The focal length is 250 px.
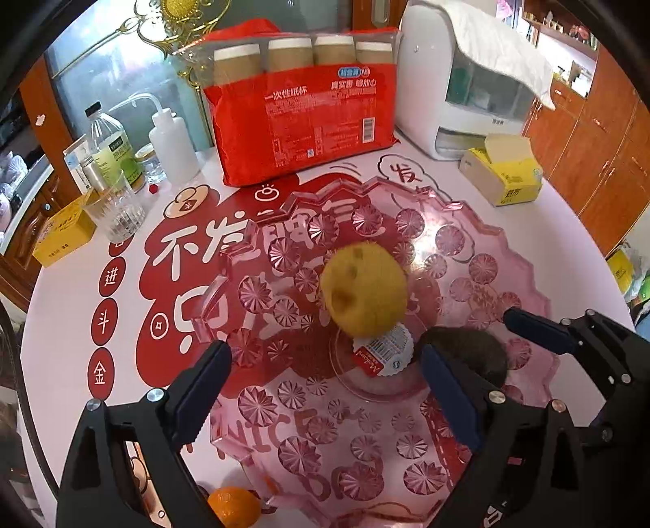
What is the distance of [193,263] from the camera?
0.851ft

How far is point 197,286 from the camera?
0.797 feet

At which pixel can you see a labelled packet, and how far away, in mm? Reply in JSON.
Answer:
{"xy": [384, 351], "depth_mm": 202}

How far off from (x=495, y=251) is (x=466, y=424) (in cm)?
18.7

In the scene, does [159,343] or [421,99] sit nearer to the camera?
[159,343]

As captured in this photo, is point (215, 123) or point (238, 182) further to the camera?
point (238, 182)

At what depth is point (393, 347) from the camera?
0.204 m

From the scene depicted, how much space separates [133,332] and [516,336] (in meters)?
0.376

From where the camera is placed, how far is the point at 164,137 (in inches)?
10.80

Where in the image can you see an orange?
(234, 506)

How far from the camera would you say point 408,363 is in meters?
0.197

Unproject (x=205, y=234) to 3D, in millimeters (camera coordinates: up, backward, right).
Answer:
(51, -283, -146)

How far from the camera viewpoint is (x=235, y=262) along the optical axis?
17.9 cm

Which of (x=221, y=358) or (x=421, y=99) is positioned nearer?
(x=221, y=358)

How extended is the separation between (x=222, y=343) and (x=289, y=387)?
10.7cm

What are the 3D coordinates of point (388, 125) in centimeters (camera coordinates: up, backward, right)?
(24.1, -34.1, 10.4)

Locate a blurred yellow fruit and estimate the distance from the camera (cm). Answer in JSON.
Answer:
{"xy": [364, 288], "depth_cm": 16.6}

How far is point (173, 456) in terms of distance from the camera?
4.4 centimetres

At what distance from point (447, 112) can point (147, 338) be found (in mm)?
482

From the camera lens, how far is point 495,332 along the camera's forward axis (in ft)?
0.583
